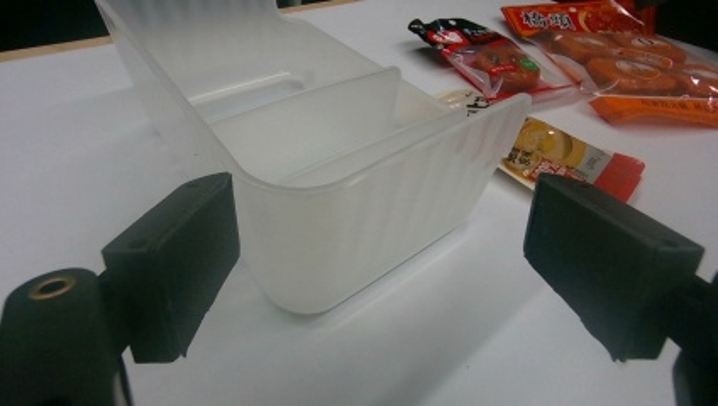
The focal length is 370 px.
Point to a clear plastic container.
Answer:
[339, 170]

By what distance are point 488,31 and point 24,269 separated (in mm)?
442

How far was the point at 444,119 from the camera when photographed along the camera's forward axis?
0.205 meters

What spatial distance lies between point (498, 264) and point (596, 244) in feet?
0.428

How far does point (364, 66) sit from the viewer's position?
253 millimetres

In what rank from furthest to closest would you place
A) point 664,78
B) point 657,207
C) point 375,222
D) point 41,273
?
1. point 664,78
2. point 657,207
3. point 41,273
4. point 375,222

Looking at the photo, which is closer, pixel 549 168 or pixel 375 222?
pixel 375 222

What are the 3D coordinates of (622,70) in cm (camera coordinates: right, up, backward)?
(24.2, 12.3, -33.4)

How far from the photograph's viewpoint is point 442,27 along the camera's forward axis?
0.388m

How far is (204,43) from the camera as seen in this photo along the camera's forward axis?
0.272m

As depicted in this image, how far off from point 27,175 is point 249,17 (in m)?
0.182

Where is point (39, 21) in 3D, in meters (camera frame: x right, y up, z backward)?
(-1.362, 0.780, -1.561)

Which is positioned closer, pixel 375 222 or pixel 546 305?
pixel 375 222

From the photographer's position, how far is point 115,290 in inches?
2.51

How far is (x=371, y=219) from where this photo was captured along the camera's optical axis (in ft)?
0.424

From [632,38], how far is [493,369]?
461 mm

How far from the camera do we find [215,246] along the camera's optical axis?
0.085m

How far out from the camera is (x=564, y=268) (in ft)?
0.281
